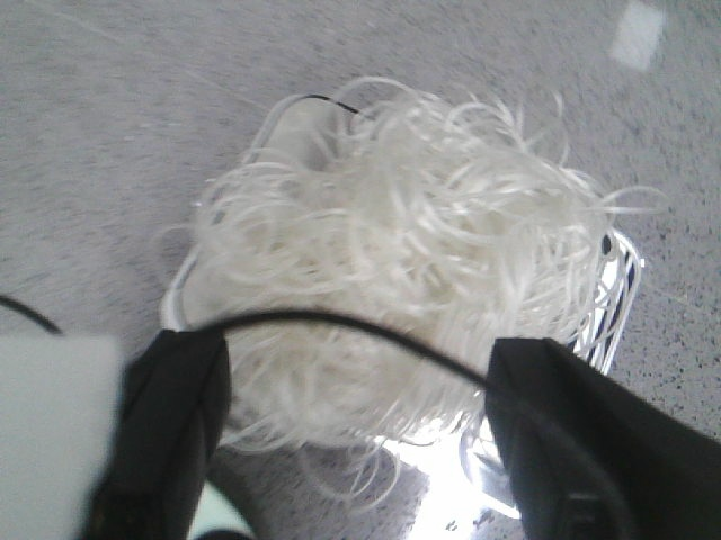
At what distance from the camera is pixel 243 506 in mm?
261

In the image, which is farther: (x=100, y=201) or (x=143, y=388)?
(x=100, y=201)

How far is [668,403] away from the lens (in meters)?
0.281

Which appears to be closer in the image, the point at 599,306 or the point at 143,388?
the point at 143,388

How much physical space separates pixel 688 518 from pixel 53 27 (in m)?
0.385

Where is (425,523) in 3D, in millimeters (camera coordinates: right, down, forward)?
(30, 131, 261)

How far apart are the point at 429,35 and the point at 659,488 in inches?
12.38

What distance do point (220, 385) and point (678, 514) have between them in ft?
0.237

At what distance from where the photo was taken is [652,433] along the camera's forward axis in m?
0.073

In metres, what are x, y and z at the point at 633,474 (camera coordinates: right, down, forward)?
(0.036, 0.030, 0.073)

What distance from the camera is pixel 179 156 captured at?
312 mm

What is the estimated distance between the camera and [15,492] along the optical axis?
6.7 centimetres

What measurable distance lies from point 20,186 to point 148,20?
0.123m

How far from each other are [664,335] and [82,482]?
0.293 meters

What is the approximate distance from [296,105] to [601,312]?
0.599ft

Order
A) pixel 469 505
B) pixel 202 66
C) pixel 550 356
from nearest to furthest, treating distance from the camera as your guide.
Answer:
pixel 550 356 → pixel 469 505 → pixel 202 66

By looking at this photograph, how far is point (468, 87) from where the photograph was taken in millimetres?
331

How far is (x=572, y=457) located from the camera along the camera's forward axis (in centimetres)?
7.8

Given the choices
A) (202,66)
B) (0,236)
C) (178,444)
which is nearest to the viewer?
(178,444)

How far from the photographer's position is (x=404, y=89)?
1.080ft

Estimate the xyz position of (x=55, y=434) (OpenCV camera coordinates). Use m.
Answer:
(-0.042, 0.026, 0.076)

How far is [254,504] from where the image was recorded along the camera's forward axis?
0.262m

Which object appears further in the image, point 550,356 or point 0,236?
point 0,236
